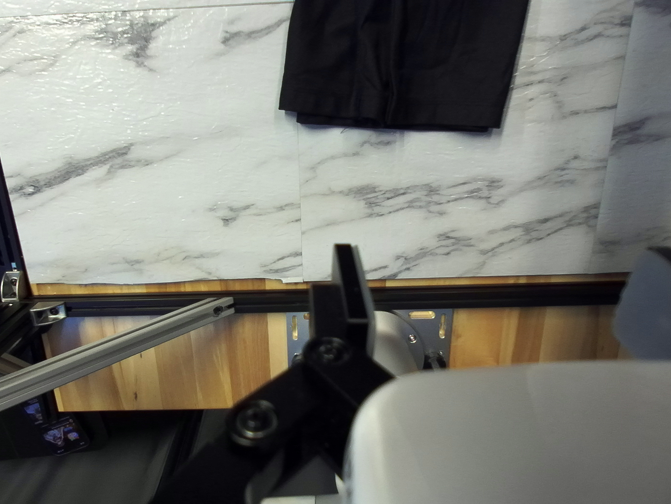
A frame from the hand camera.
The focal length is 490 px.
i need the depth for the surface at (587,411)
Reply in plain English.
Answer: The surface at (587,411) appears at a camera distance of 3.0 in.
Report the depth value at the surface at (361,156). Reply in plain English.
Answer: The distance between the camera and the surface at (361,156) comes out to 19.6 in.
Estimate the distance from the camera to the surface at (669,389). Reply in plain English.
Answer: From where the picture was taken, the surface at (669,389) is about 3.2 in away.
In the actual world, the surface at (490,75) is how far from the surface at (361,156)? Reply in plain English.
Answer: The segment joining the surface at (490,75) and the surface at (361,156) has a length of 5.4 in.
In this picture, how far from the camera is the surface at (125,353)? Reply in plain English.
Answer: The surface at (125,353) is at a depth of 17.4 in.
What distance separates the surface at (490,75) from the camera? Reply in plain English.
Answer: The camera is separated from the surface at (490,75) by 18.4 in.
